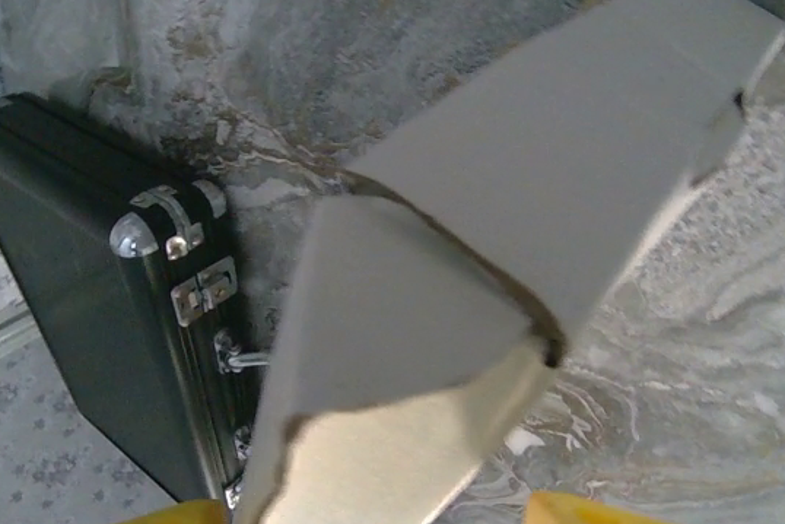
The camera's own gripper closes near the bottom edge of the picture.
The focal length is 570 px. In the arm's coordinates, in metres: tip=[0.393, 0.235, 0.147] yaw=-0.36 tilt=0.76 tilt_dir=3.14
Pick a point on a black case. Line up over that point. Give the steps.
Black case: pixel (79, 308)
Where the gripper would land: (660, 215)
Error right in the image ≈ -0.290 m
Error up in the image ≈ -0.137 m
Image right, in the arm's axes = (cos(yaw), sin(yaw)) = (cos(-0.36), sin(-0.36)) = (0.936, -0.352)
Image up, in the arm's axes = (-sin(yaw), cos(yaw)) = (0.352, 0.936)
Move = error right × image right + error up × image up = -0.290 × (0.936, -0.352) + (-0.137) × (0.352, 0.936) = (-0.320, -0.026) m
New position = tip + move = (0.393, 0.235) + (-0.320, -0.026) = (0.073, 0.209) m
Length of the move = √((-0.320)² + (-0.026)²) = 0.321 m
Lined up already (within 0.02 m)? 0.321 ≥ 0.02, so no
